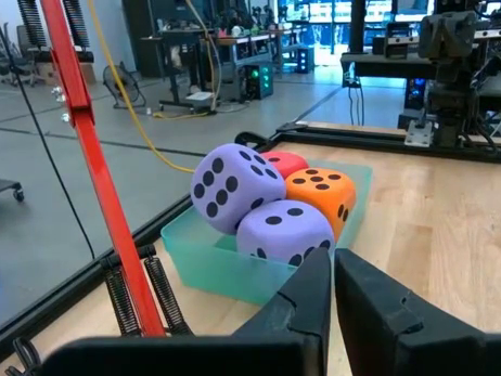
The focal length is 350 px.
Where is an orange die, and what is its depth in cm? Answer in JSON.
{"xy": [318, 185], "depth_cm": 43.3}
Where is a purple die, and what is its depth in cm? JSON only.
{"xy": [238, 182], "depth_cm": 37.9}
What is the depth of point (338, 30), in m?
4.818
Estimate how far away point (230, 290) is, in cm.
37.8
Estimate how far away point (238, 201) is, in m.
0.378
